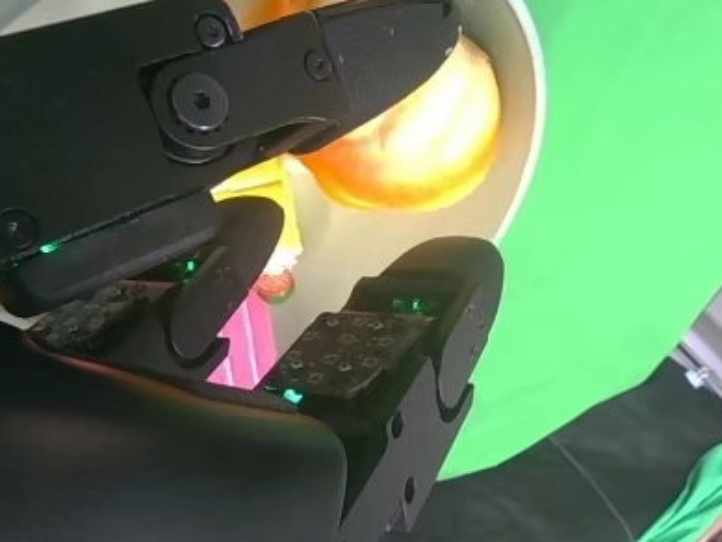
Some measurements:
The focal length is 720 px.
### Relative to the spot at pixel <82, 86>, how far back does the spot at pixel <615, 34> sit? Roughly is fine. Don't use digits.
thirty centimetres

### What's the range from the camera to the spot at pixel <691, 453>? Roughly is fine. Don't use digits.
one hundred fifteen centimetres

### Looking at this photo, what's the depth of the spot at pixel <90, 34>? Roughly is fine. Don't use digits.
eight centimetres

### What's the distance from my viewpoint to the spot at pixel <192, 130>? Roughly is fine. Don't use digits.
eight centimetres

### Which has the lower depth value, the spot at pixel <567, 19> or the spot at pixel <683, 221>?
the spot at pixel <567, 19>

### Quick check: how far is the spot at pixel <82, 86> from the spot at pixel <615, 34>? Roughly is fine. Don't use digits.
thirty-five centimetres

